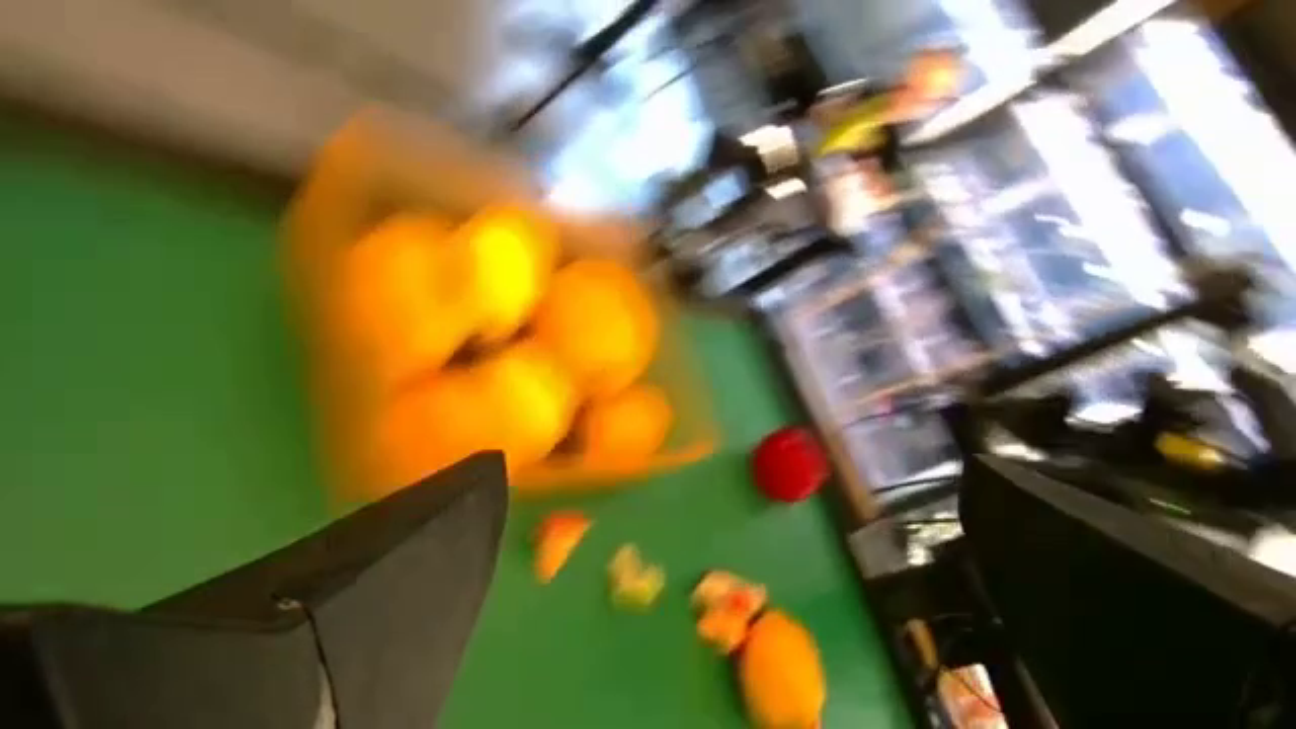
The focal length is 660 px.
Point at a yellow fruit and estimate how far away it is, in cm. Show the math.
Location: (596, 314)
Endpoints: (560, 272), (641, 373)
Size in pixels = sqrt((641 - 560)^2 + (373 - 272)^2) = 129 px
Real size ≈ 8.1 cm
Distance = focal length * real size / size in pixels = 660 * 8.1 / 129 = 41.4 cm
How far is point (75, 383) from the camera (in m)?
0.237
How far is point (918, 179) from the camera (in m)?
2.985
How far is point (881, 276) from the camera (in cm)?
310.8
